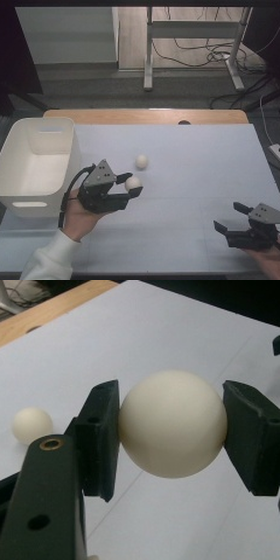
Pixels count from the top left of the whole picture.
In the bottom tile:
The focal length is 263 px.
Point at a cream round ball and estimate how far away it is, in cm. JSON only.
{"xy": [173, 424], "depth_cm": 9.6}
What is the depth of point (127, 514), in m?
0.240
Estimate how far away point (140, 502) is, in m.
0.249
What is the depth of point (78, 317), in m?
0.464
